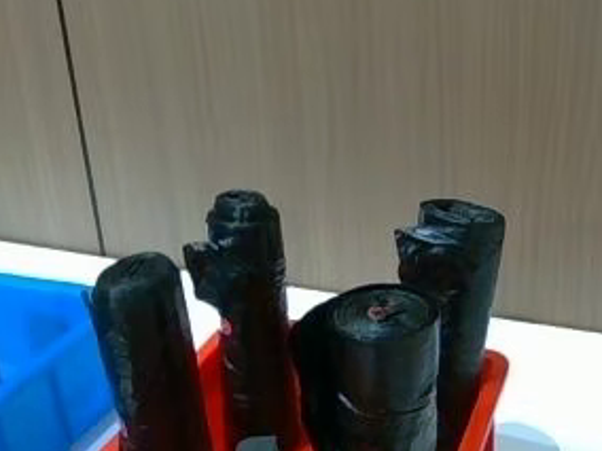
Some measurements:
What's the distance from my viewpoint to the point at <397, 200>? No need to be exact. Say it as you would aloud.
Sixty-five centimetres
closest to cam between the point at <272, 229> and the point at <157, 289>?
The point at <157, 289>
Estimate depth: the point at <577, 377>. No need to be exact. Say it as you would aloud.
Fifty-six centimetres
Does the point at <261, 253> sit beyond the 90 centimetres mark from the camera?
Nope
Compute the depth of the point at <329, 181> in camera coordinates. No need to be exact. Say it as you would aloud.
Sixty-seven centimetres
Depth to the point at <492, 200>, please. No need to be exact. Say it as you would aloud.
Sixty-one centimetres
